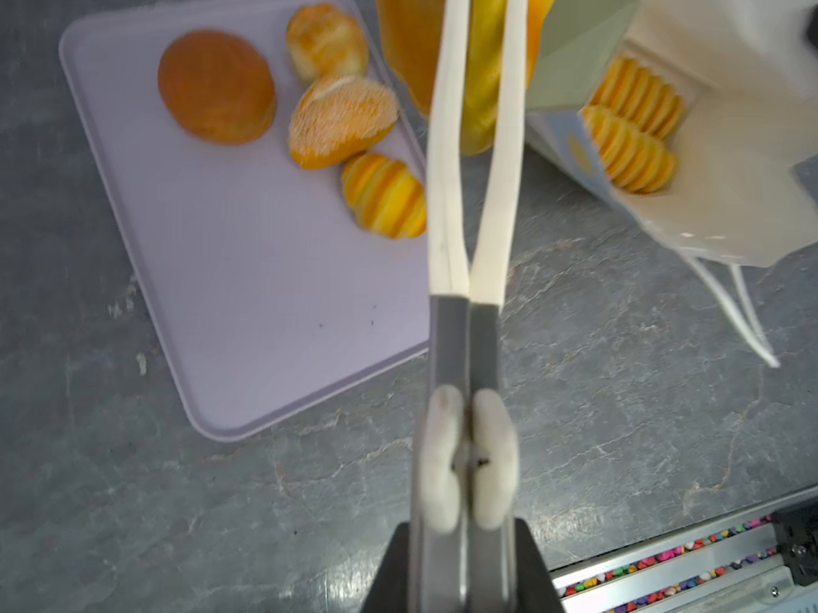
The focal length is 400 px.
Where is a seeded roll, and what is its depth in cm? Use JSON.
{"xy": [342, 121], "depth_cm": 34.8}
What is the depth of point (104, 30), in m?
0.362
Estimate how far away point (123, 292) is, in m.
0.328
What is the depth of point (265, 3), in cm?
40.5
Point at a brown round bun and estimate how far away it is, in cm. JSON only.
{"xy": [215, 86], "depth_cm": 33.3}
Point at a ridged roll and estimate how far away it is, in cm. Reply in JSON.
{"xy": [385, 194], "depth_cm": 34.7}
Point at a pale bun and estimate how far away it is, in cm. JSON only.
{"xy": [326, 39], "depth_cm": 36.4}
